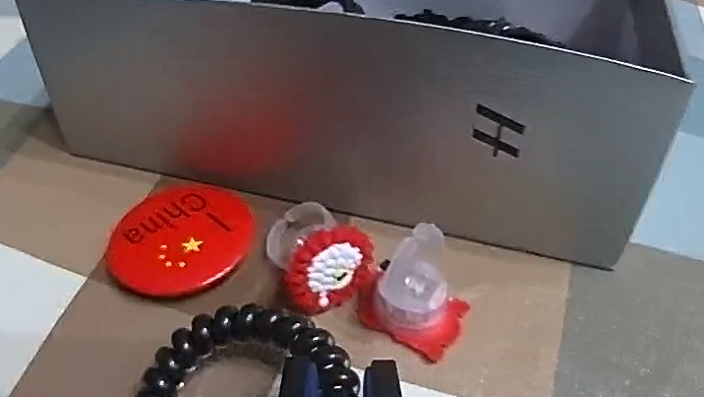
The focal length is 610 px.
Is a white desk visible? no
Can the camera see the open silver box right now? yes
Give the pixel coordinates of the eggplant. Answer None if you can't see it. None
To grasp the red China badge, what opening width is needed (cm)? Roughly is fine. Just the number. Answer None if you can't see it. 4
